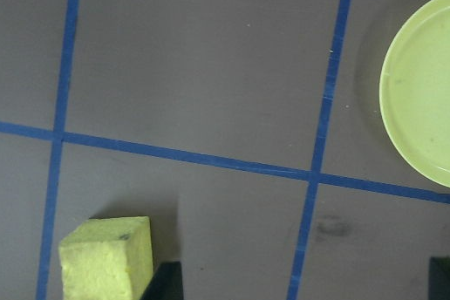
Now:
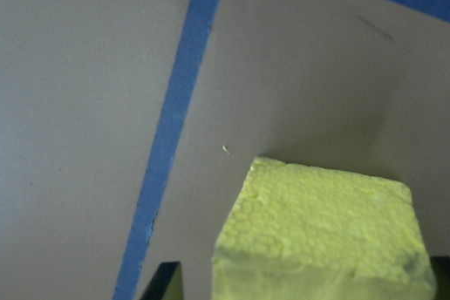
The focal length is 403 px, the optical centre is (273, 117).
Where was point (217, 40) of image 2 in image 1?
[62, 176]
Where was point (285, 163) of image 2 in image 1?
[99, 219]
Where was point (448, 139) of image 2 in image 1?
[157, 195]
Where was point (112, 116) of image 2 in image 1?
[24, 215]
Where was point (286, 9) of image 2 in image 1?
[86, 160]
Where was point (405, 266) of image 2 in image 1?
[120, 236]
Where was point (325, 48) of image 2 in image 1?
[103, 171]
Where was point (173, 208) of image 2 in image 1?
[56, 251]
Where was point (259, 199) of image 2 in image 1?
[80, 231]
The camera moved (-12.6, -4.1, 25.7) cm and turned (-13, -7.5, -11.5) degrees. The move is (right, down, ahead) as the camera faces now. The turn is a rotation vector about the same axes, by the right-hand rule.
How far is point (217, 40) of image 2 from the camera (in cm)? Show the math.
In image 1: (62, 176)
Lens distortion: small
Without the rotation = (62, 176) rotated by (13, 7.5, 11.5) degrees = (126, 48)
Disparity in x = 126 - 217 = -91 px
Pixels from centre = 126 - 273 = -147 px
Depth = (focal length * move right - pixels from centre * move ahead) / disparity = (403 * (-12.6) - (-147) * 25.7) / (-91) = (-5077.8 - (-3777.9)) / (-91) = -1299.9 / (-91) = 14.3 cm
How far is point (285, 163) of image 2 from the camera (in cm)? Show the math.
In image 1: (99, 219)
Lens distortion: small
Without the rotation = (99, 219) rotated by (13, 7.5, 11.5) degrees = (155, 95)
Disparity in x = 155 - 285 = -130 px
Pixels from centre = 155 - 273 = -118 px
Depth = (focal length * move right - pixels from centre * move ahead) / disparity = (403 * (-12.6) - (-118) * 25.7) / (-130) = (-5077.8 - (-3032.6)) / (-130) = -2045.2 / (-130) = 15.7 cm
